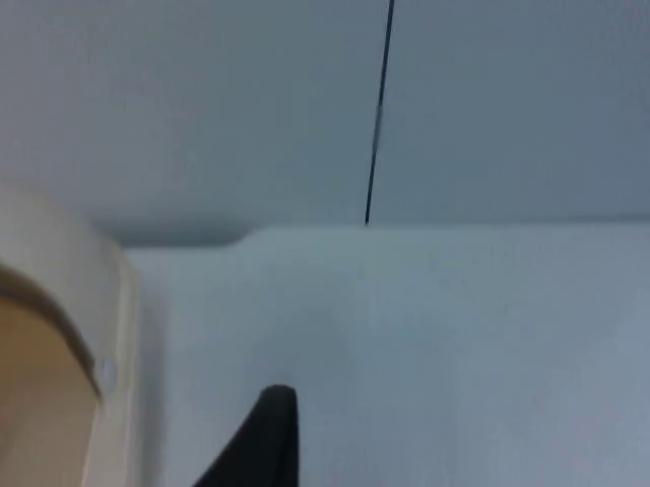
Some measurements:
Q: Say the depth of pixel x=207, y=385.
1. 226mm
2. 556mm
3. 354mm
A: 2
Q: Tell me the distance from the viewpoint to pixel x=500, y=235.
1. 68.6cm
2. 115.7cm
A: 1
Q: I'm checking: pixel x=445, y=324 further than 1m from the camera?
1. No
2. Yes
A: 1
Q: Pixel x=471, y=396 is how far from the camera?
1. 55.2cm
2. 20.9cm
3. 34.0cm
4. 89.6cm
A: 1
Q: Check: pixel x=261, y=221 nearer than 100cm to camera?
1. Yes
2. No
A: 1
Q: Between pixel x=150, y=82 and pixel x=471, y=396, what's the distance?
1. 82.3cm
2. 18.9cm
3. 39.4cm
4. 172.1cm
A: 3
